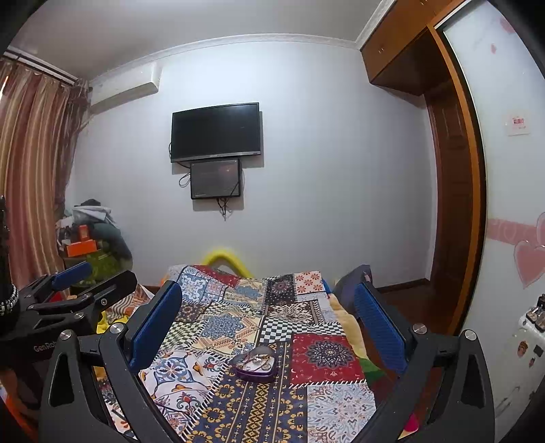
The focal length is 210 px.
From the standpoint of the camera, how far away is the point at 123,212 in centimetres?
161.7

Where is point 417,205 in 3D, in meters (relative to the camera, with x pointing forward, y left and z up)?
(1.631, -1.452, 0.185)

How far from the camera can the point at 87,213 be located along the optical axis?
4.265ft

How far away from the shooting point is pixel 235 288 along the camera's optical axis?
0.94 metres

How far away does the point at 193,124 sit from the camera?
1469 mm

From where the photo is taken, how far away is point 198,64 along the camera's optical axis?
145.0cm

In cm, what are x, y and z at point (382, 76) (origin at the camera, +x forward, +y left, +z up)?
(131.4, -103.7, 132.4)

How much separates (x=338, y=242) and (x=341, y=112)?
110.5cm

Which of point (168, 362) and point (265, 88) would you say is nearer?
point (168, 362)

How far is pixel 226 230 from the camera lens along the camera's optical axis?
165.4cm

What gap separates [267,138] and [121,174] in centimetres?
135.7

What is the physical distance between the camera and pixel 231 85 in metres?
1.49

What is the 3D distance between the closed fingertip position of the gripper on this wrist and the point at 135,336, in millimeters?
84

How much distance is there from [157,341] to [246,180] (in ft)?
5.17

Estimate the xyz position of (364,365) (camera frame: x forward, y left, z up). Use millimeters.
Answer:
(355, -219, -311)

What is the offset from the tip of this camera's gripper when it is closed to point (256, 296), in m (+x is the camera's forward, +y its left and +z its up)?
(0.791, 0.043, -0.287)

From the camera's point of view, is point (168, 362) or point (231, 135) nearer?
point (168, 362)

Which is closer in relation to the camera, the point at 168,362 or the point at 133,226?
the point at 168,362

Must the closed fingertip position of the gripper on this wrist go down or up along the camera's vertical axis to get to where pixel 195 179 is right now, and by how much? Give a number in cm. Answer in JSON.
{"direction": "up", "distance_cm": 38.8}

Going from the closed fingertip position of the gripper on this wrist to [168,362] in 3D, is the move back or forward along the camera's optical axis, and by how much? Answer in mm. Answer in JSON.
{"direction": "forward", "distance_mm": 229}

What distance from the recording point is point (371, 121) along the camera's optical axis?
5.025 ft

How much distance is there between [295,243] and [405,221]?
1072mm

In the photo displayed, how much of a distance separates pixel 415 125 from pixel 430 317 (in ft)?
5.84

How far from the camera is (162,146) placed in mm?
1554

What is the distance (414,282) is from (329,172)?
1.46 m
